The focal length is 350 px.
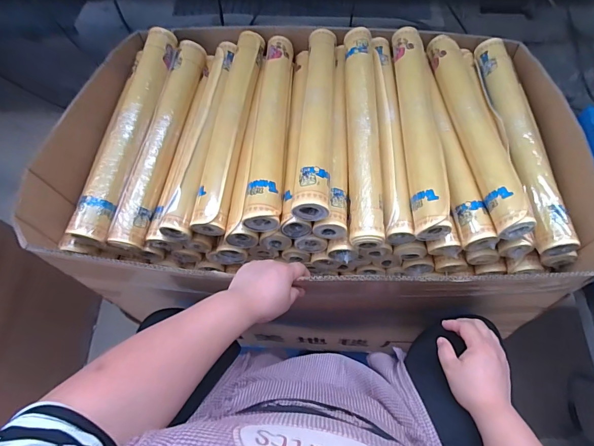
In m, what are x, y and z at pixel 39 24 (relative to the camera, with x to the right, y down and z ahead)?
(-0.906, -0.703, 1.341)

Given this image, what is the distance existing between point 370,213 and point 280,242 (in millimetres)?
183

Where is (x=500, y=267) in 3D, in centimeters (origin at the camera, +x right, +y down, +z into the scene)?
(41.6, 9.0, 67.5)

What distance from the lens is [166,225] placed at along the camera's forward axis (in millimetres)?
664

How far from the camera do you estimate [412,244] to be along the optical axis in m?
0.661

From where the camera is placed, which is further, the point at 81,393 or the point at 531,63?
the point at 531,63

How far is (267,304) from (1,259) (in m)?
0.811

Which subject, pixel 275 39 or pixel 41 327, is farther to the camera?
pixel 41 327

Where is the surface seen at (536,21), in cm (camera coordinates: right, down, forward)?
(90.7, -76.2, 124.0)

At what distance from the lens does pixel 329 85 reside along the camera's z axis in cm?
75.6

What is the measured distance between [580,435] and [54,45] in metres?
2.044

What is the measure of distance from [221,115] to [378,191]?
370 mm

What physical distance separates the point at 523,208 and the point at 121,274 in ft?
2.502

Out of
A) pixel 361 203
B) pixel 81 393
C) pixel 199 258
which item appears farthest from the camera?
pixel 199 258

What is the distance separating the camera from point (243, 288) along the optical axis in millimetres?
487

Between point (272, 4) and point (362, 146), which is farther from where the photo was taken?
point (272, 4)

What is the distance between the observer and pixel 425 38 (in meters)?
0.821

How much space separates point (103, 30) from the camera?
1371mm

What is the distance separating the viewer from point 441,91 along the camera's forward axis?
0.754 meters

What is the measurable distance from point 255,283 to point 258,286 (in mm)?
10

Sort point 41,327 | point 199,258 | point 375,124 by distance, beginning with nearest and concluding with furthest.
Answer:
point 375,124 → point 199,258 → point 41,327

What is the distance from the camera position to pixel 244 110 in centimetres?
77.2

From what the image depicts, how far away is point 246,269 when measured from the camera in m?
0.528
